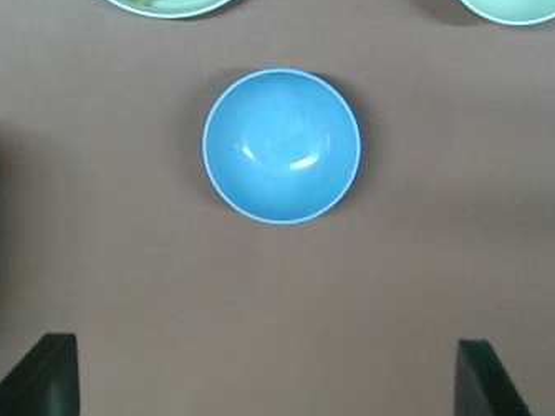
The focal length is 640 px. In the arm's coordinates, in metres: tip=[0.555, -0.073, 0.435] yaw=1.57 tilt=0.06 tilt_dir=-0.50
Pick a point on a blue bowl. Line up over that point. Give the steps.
Blue bowl: pixel (282, 141)
Where the gripper would land: (310, 134)
Gap right in the picture ~ -0.026 m
Gap up in the picture ~ -0.006 m
Picture right, in the arm's axes = (cos(yaw), sin(yaw)) = (cos(1.57), sin(1.57)) = (0.001, 1.000)
Picture up, in the arm's axes = (-sin(yaw), cos(yaw)) = (-1.000, 0.001)
Move = gap right * picture right + gap up * picture up = -0.026 * (0.001, 1.000) + (-0.006) * (-1.000, 0.001) = (0.006, -0.026) m
New position = tip + move = (0.555, -0.073) + (0.006, -0.026) = (0.561, -0.099) m
Length of the move = sqrt(0.006**2 + (-0.026)**2) = 0.027 m
Lined up already (within 0.02 m)? 0.027 >= 0.02, so no
